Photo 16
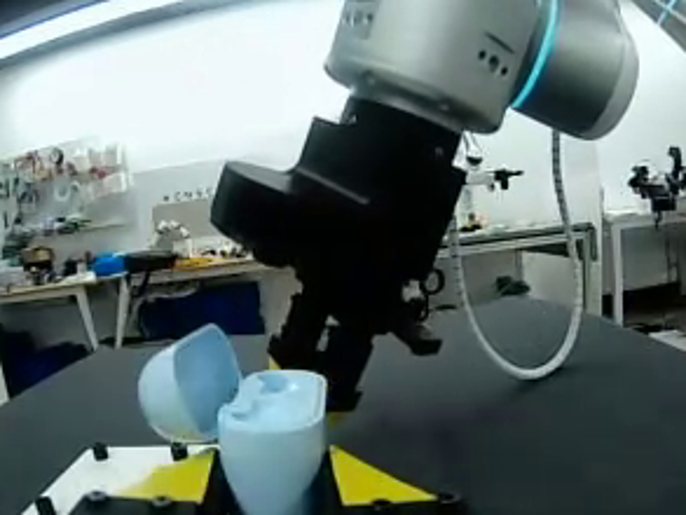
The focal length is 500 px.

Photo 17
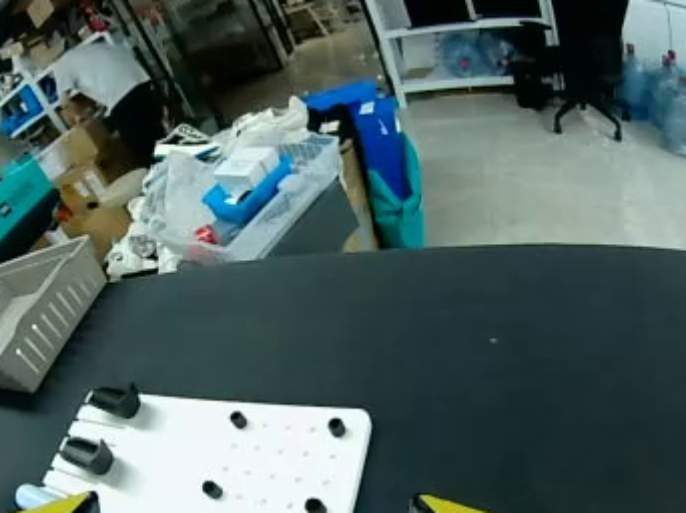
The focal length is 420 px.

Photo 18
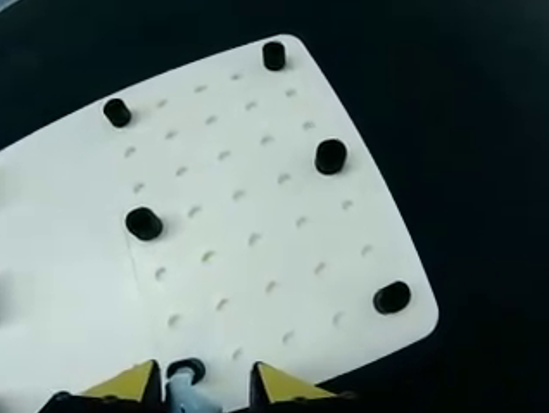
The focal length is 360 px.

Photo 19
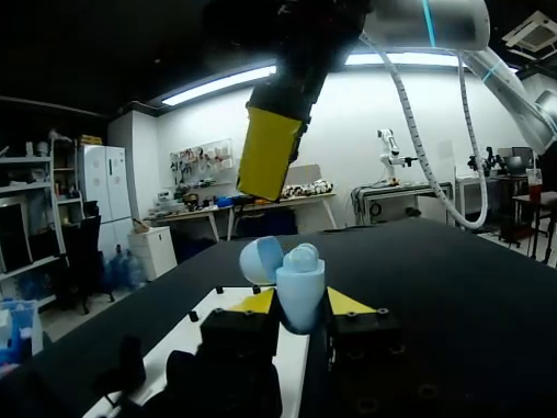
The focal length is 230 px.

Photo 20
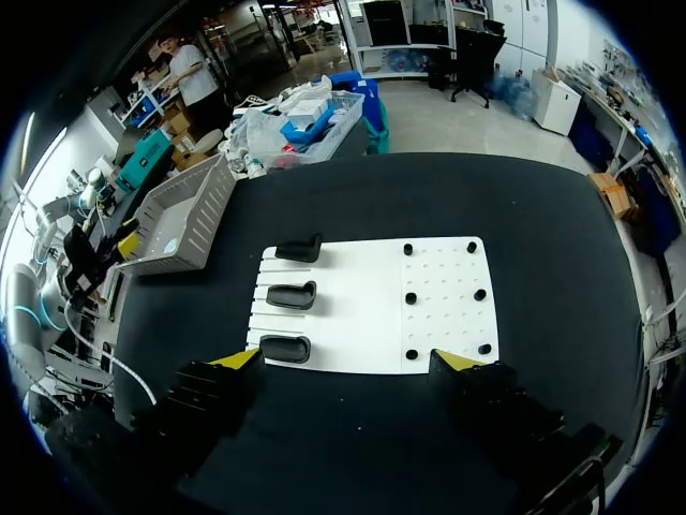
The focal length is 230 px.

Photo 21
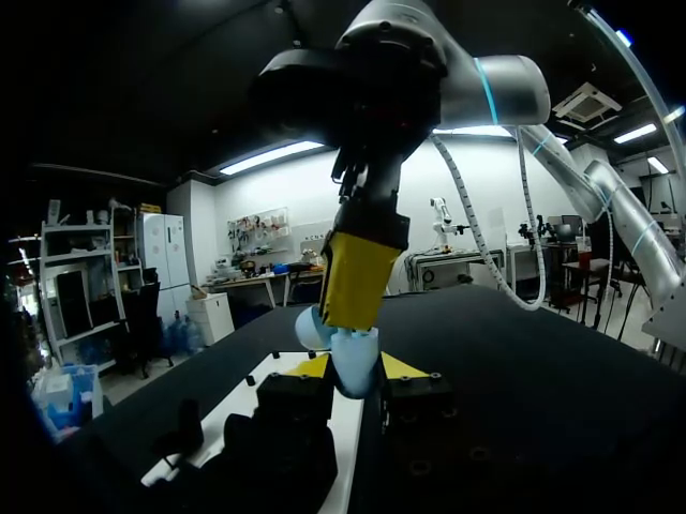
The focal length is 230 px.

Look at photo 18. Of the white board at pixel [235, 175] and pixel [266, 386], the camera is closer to pixel [266, 386].
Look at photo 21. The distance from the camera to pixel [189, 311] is 7 ft.
